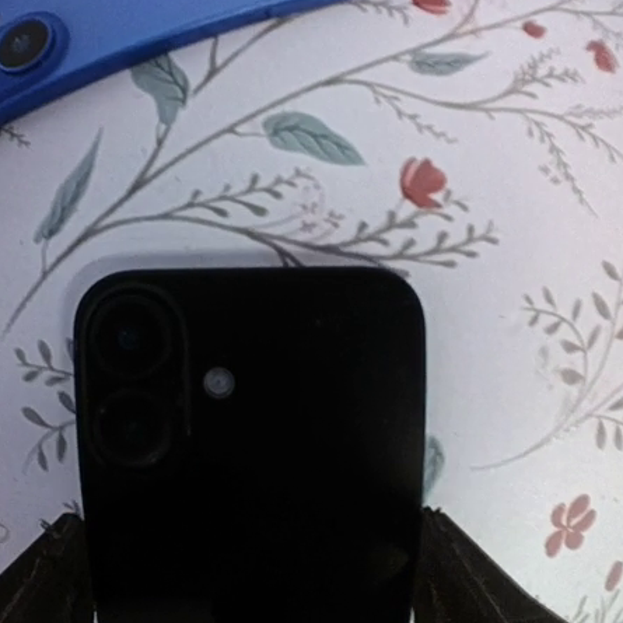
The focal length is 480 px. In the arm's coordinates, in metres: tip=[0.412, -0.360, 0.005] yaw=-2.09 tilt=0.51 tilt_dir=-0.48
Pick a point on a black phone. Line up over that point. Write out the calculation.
Black phone: pixel (255, 433)
Where the gripper would land: (252, 541)
Offset right in the image ≈ 0.000 m
Offset up in the image ≈ 0.026 m
Image right, in the arm's axes = (cos(yaw), sin(yaw)) = (cos(-2.09), sin(-2.09)) = (-0.496, -0.868)
Image up, in the arm's axes = (-sin(yaw), cos(yaw)) = (0.868, -0.496)
Move = offset right × image right + offset up × image up = 0.000 × (-0.496, -0.868) + 0.026 × (0.868, -0.496) = (0.023, -0.013) m
New position = tip + move = (0.412, -0.360) + (0.023, -0.013) = (0.435, -0.373) m
Length of the move = √(0.023² + (-0.013)²) = 0.026 m
Lined up before the move (within 0.02 m)? 0.026 ≥ 0.02, so no
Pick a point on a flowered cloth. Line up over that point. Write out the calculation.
Flowered cloth: pixel (535, 182)
Where the gripper would land: (252, 541)
Offset right in the image ≈ 0.068 m
Offset up in the image ≈ 0.080 m
Image right, in the arm's axes = (cos(yaw), sin(yaw)) = (cos(-2.09), sin(-2.09)) = (-0.496, -0.868)
Image up, in the arm's axes = (-sin(yaw), cos(yaw)) = (0.868, -0.496)
Move = offset right × image right + offset up × image up = 0.068 × (-0.496, -0.868) + 0.080 × (0.868, -0.496) = (0.036, -0.099) m
New position = tip + move = (0.412, -0.360) + (0.036, -0.099) = (0.448, -0.459) m
Length of the move = √(0.036² + (-0.099)²) = 0.105 m
Lined up before the move (within 0.02 m)? 0.105 ≥ 0.02, so no
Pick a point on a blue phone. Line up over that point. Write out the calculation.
Blue phone: pixel (129, 20)
Where the gripper would land: (252, 541)
Offset right in the image ≈ -0.029 m
Offset up in the image ≈ 0.118 m
Image right, in the arm's axes = (cos(yaw), sin(yaw)) = (cos(-2.09), sin(-2.09)) = (-0.496, -0.868)
Image up, in the arm's axes = (-sin(yaw), cos(yaw)) = (0.868, -0.496)
Move = offset right × image right + offset up × image up = -0.029 × (-0.496, -0.868) + 0.118 × (0.868, -0.496) = (0.117, -0.033) m
New position = tip + move = (0.412, -0.360) + (0.117, -0.033) = (0.529, -0.393) m
Length of the move = √(0.117² + (-0.033)²) = 0.122 m
Lined up before the move (within 0.02 m)? 0.122 ≥ 0.02, so no
